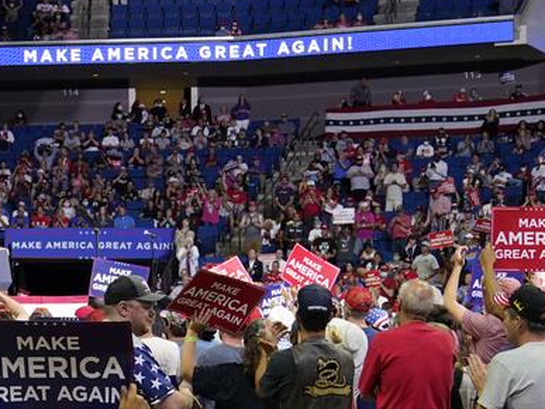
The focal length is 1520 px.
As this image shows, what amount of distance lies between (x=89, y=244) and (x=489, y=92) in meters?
11.8

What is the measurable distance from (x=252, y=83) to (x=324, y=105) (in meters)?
1.84

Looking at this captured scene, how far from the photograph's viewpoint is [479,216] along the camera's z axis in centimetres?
2800

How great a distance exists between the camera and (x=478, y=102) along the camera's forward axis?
34961 mm

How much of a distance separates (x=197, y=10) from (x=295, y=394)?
94.6ft

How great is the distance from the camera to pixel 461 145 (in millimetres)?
31402

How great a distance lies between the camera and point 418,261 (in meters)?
9.84

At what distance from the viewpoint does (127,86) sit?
123 ft

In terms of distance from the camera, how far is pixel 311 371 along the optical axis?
7.85 meters

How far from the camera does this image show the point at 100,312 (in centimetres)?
841

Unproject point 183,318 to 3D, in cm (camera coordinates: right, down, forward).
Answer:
(-47, 60, 807)

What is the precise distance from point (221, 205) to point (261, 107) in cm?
776

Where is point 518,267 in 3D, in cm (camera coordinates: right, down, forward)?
(170, 44, 1107)

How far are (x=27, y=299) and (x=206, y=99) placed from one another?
1754 centimetres

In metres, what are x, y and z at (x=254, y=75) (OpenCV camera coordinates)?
(-0.46, -3.14, 37.42)

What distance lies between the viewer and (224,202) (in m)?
30.4

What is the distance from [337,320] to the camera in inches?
393

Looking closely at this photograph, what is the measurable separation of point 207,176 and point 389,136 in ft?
15.9
